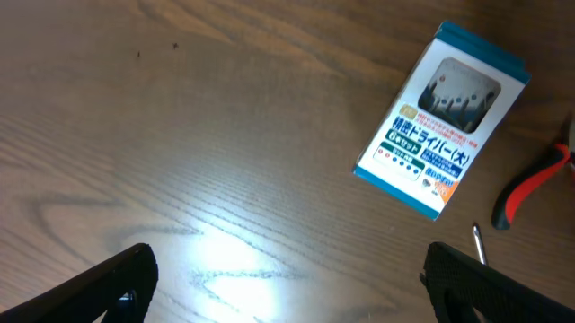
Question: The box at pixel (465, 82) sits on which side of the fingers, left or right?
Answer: From the hand's current position, the box at pixel (465, 82) is to the right.

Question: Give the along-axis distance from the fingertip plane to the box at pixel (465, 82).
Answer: Only counting the approach direction, the box at pixel (465, 82) is forward of the fingertip plane by 0.159m.

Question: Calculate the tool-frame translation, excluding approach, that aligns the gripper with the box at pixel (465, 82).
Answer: The alignment correction needed for the box at pixel (465, 82) in gripper coordinates is 0.139m to the right and 0.033m up.

